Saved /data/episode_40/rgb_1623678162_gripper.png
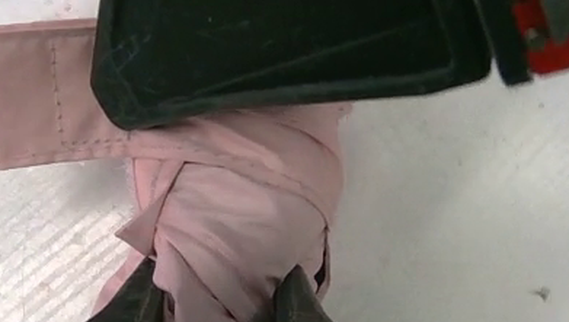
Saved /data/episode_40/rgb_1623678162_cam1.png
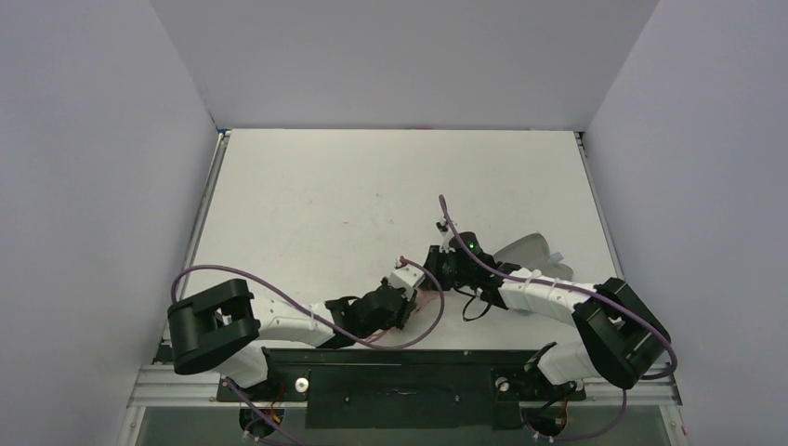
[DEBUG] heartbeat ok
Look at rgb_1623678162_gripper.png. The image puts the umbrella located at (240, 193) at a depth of 0.13 m.
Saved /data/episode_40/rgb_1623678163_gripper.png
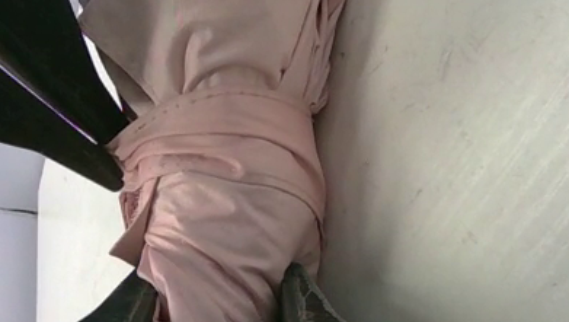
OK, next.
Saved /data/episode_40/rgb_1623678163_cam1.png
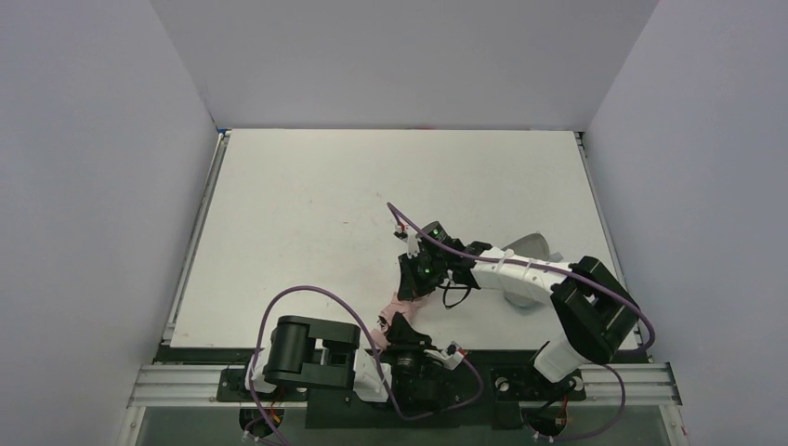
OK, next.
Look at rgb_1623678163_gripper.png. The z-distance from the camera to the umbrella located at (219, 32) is 0.14 m.
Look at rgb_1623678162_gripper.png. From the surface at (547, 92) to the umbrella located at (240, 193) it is 0.12 m.
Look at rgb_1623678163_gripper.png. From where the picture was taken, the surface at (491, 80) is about 0.11 m away.
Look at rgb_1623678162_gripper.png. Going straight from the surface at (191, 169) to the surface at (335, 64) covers 0.05 m.
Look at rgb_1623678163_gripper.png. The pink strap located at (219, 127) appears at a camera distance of 0.14 m.
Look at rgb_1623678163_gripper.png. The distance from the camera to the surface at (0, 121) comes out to 0.13 m.
